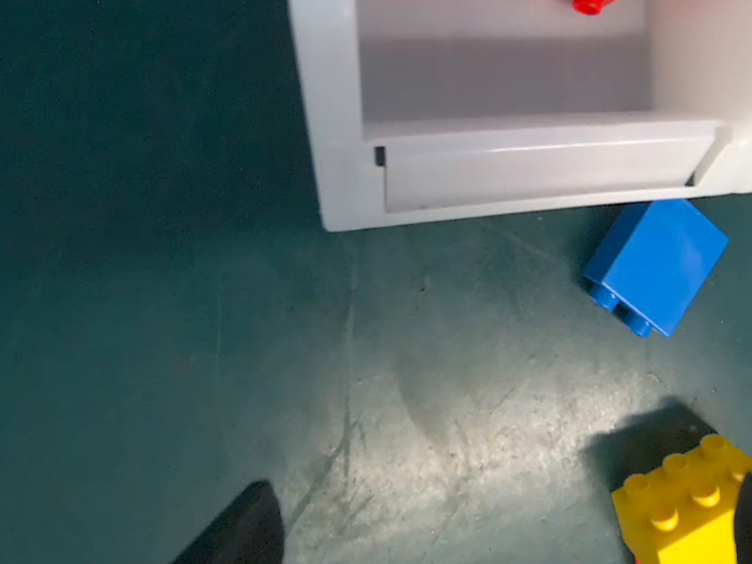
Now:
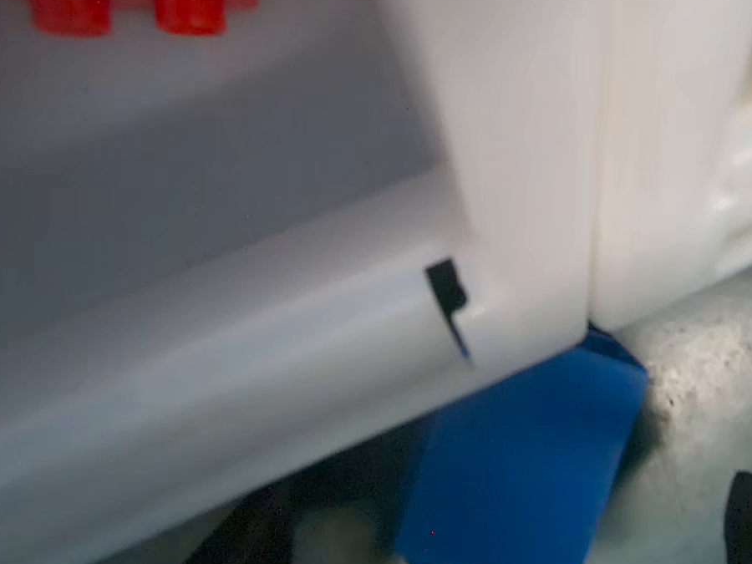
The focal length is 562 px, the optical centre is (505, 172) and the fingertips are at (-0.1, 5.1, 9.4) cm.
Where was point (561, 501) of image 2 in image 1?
[679, 281]
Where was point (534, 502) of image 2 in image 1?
[668, 276]
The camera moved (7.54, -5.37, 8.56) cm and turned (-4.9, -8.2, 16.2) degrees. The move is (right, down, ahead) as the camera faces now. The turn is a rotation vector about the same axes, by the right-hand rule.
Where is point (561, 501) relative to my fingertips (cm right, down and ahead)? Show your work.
Match in image 1: (679, 281)
Lens distortion: small
Corrected for the turn = (679, 281) rotated by (4.9, 8.2, -16.2) degrees = (787, 170)
Parallax in y = 170 - 501 = -331 px
Pixels from centre = 170 - 172 = -2 px
Depth = (focal length × move down - pixels from centre × move ahead) / parallax = (562 × (-5.37) - (-2) × 8.56) / (-331) = (-3017.94 - (-17.12)) / (-331) = -3000.82 / (-331) = 9.1 cm
Right of the camera ≈ 0.9 cm
Down from the camera ≈ 4.9 cm
From the fingertips = (right, down, depth) - fingertips = (0.9, 4.9, 9.1) - (-0.1, 5.1, 9.4) = (1.0, -0.2, -0.3) cm
If I closed now, would that point be between the fingertips? yes
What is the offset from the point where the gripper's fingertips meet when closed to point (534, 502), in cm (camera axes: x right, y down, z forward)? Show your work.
Match in image 1: (668, 276)
Lens distortion: small
Corrected for the turn = (668, 276) rotated by (4.9, 8.2, -16.2) degrees = (774, 169)
Parallax in y = 169 - 502 = -333 px
Pixels from centre = 169 - 172 = -3 px
Depth = (focal length × move down - pixels from centre × move ahead) / parallax = (562 × (-5.37) - (-3) × 8.56) / (-333) = (-3017.94 - (-25.68)) / (-333) = -2992.26 / (-333) = 9.0 cm
Right of the camera ≈ 0.5 cm
Down from the camera ≈ 4.9 cm
From the fingertips = (right, down, depth) - fingertips = (0.5, 4.9, 9.0) - (-0.1, 5.1, 9.4) = (0.6, -0.2, -0.4) cm
If I closed now, would that point be between the fingertips? yes
